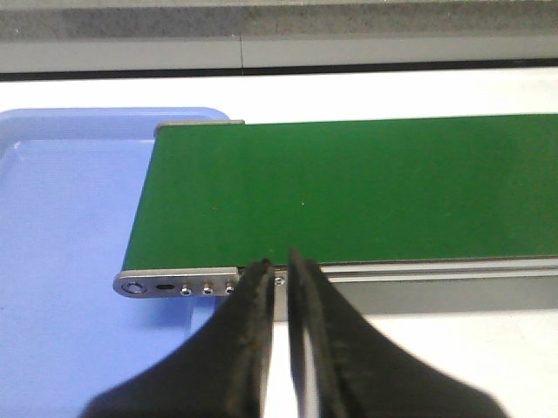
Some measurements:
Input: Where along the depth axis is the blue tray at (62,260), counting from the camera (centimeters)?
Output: I'd estimate 36.1 centimeters.
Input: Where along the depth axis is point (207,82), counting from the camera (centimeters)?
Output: I'd estimate 53.9 centimeters.
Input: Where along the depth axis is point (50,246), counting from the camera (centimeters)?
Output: I'd estimate 37.0 centimeters.
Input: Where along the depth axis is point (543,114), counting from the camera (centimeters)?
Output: I'd estimate 37.6 centimeters.
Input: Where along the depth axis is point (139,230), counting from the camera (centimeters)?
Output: I'd estimate 30.0 centimeters.
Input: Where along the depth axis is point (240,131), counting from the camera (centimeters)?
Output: I'd estimate 36.9 centimeters.
